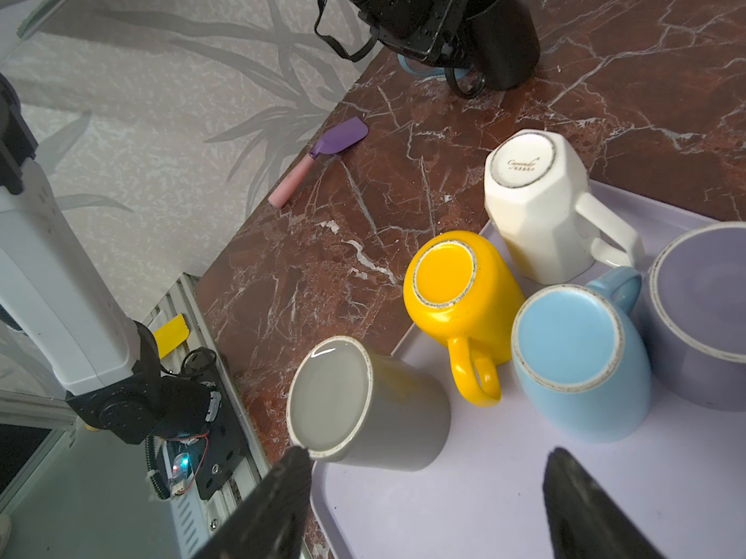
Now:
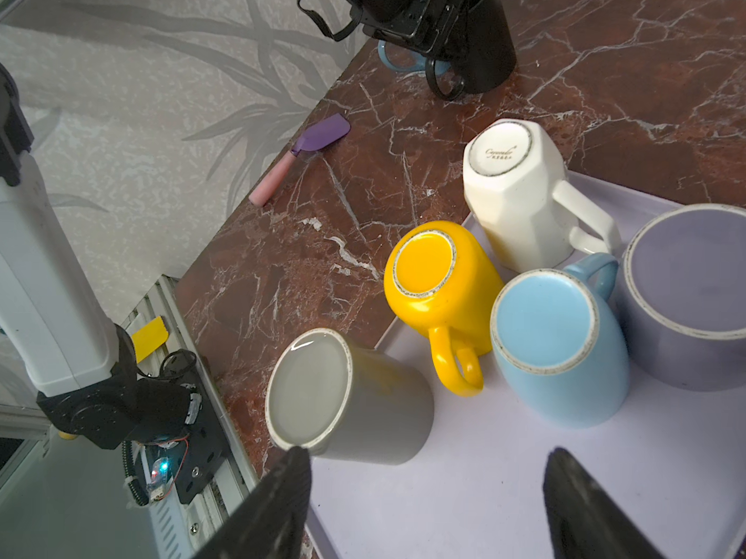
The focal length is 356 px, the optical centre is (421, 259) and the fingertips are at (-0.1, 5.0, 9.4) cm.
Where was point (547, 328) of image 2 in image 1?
[570, 346]
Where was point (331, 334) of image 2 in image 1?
[352, 342]
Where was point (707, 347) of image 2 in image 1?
[736, 369]
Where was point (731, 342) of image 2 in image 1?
out of view
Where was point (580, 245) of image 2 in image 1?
[602, 256]
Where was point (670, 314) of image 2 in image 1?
[697, 335]
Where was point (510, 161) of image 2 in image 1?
[533, 172]
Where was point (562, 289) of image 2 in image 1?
[586, 306]
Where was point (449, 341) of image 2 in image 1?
[468, 352]
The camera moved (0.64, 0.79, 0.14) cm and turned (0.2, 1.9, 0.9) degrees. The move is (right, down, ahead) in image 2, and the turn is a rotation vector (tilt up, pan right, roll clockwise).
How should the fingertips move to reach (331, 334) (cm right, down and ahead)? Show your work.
Same point in image 1: (352, 342)
Lens distortion: small
Corrected for the turn = (352, 342) rotated by (-0.2, -1.9, -0.9) degrees = (341, 345)
Disparity in y = 345 − 334 = 11 px
Pixels from centre = 345 − 259 = 86 px
Depth = (focal length × move down − pixels from centre × move ahead) / disparity = (356 × 0.79 − 86 × 0.14) / 11 = (281.24 − 12.04) / 11 = 269.2 / 11 = 24.5 cm
Right of the camera ≈ -6.2 cm
Down from the camera ≈ 4.8 cm
From the fingertips = (right, down, depth) − fingertips = (-6.2, 4.8, 24.5) − (-0.1, 5.0, 9.4) = (-6.1, -0.2, 15.1) cm
Between the fingers? no
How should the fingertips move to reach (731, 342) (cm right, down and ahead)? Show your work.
Same point in image 1: out of view, so can't triangulate
Estimated depth ≈ 16.9 cm
Right of the camera ≈ 14.8 cm
Down from the camera ≈ 3.7 cm
From the fingertips = (right, down, depth) − fingertips = (14.8, 3.7, 16.9) − (-0.1, 5.0, 9.4) = (14.9, -1.3, 7.5) cm
Between the fingers? no
